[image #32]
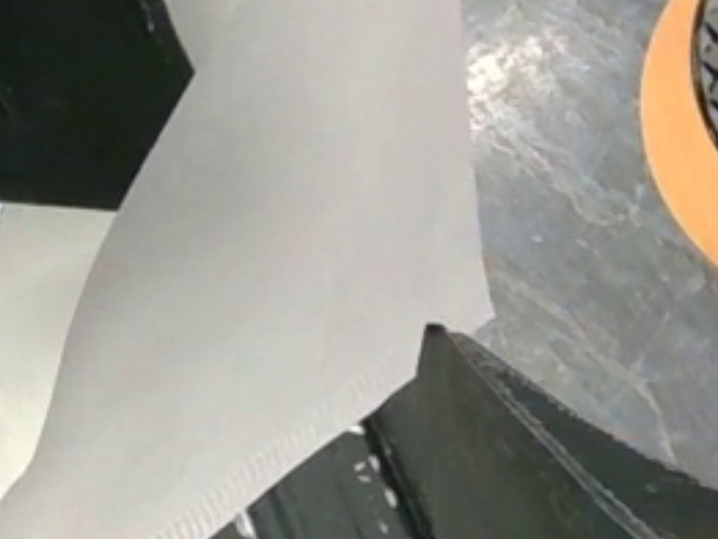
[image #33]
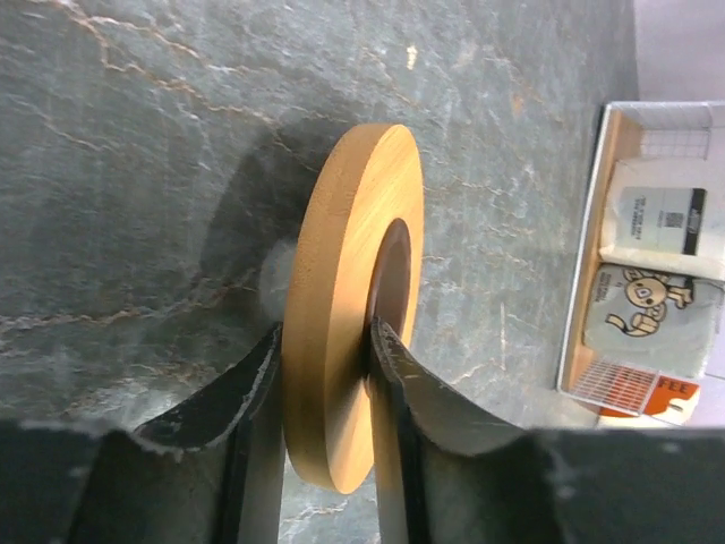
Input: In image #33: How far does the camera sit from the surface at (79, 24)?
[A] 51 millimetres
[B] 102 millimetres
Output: B
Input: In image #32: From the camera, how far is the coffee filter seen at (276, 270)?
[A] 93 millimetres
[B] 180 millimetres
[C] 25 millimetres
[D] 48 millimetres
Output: B
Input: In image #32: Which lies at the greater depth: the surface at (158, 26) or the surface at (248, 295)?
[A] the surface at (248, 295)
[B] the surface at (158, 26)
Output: A
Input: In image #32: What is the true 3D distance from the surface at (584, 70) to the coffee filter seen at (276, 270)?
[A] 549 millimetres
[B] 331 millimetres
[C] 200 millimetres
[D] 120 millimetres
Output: B
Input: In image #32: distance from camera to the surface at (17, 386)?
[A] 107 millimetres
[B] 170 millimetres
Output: B
